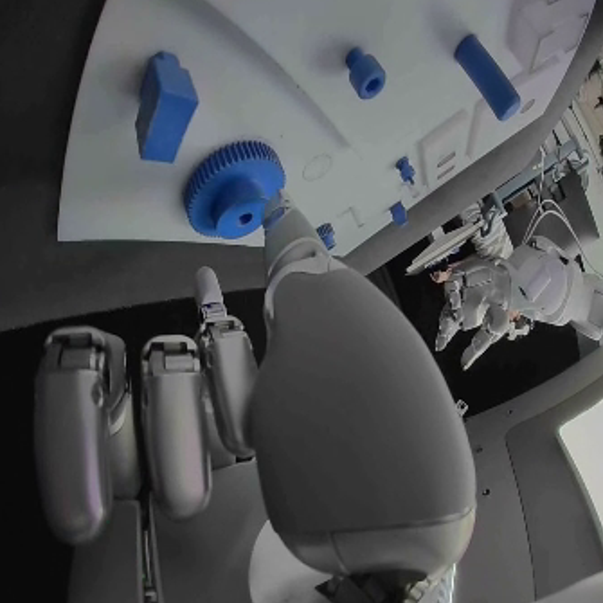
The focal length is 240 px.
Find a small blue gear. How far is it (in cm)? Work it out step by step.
Pixel: (225, 197)
Edge pixels: (206, 234), (260, 143)
Span in pixels = √((260 - 206)² + (234 - 143)²) = 106 px
True span ≈ 5.4 cm
Distance = focal length · true span / span in pixels = 240 · 5.4 / 106 = 12.2 cm
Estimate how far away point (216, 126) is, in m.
0.099
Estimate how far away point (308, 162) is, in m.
0.151
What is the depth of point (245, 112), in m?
0.098
